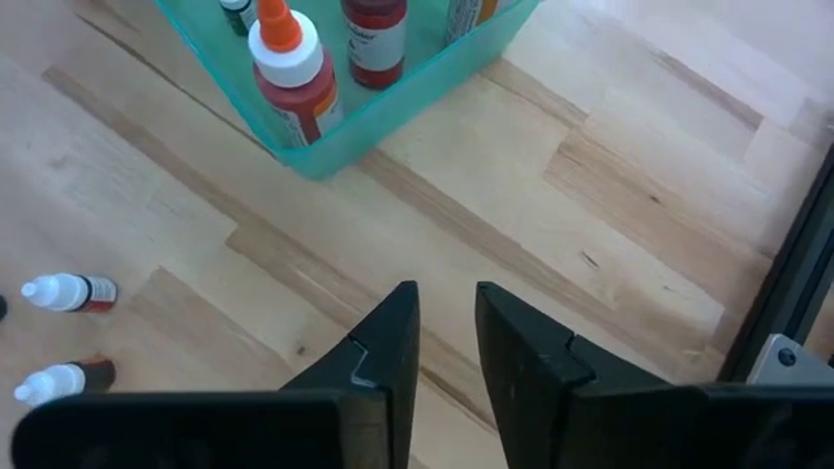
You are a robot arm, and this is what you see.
Taking the bottle seen at [293, 60] as zero, is the gripper's sideways error toward the camera's right or left?
Right.

In a left-right flipped copy of this image, is the gripper to the left or right of the bottle seen at [293, 60]?
Left.

